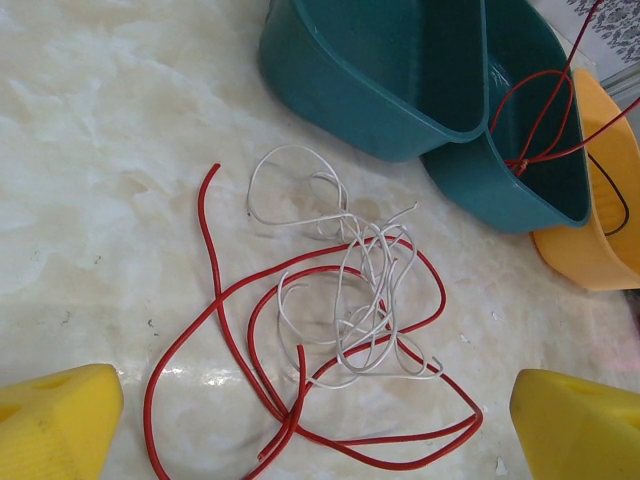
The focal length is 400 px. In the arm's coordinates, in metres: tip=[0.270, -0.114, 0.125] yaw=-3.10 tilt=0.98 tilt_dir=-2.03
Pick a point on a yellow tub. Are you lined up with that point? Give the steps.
Yellow tub: at (598, 260)
Where the gripper would land if lowered vertically: (173, 387)
Offset right in the picture ≈ 0.359 m
Offset up in the picture ≈ 0.113 m
Picture right, in the arm's axes = (cos(yaw), sin(yaw)) = (cos(-3.10), sin(-3.10)) = (-0.999, -0.042)
Picture up, in the arm's axes = (-sin(yaw), cos(yaw)) = (0.042, -0.999)
Move = offset right × picture right + offset up × picture up = 0.359 × (-0.999, -0.042) + 0.113 × (0.042, -0.999) = (-0.354, -0.128) m
New position = tip + move = (0.270, -0.114) + (-0.354, -0.128) = (-0.084, -0.242) m
Length of the move = √((-0.354)² + (-0.128)²) = 0.376 m
Lined up (within 0.02 m)? 0.376 ≥ 0.02, so no
